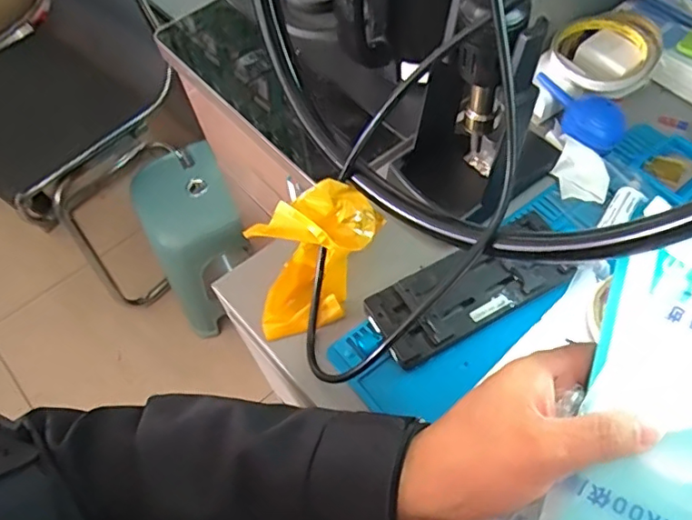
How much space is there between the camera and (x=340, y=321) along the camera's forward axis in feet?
1.364

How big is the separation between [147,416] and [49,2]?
1333 mm

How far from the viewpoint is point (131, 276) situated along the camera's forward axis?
1.372 metres

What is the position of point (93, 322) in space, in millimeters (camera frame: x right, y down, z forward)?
(-578, 152, 1314)

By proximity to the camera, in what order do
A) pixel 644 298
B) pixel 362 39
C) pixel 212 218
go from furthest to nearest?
pixel 212 218 → pixel 362 39 → pixel 644 298

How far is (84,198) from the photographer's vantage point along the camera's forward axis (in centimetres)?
150.5

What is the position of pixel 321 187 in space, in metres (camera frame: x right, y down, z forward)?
(-0.015, -0.045, 0.381)

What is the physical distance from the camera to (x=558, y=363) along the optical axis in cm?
26.7

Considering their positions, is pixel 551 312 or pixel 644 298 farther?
pixel 551 312

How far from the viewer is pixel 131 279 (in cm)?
136.6

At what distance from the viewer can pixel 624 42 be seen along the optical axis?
1.691 feet

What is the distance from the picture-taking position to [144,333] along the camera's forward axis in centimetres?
136.0

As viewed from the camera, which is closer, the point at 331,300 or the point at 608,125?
the point at 331,300

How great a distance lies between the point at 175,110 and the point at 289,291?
87.8cm

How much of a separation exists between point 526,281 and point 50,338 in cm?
121.8

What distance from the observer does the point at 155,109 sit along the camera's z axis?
1139 millimetres

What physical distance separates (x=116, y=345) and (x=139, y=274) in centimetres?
17.7

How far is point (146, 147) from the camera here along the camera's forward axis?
1.566 meters

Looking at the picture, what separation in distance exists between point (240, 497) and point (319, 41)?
53.4 centimetres

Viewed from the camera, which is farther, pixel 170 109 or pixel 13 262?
pixel 13 262

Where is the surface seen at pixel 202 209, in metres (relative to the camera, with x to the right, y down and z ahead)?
(-0.282, -0.091, 1.153)

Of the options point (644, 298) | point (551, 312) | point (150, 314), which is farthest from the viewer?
point (150, 314)

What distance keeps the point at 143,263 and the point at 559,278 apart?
1.182 meters
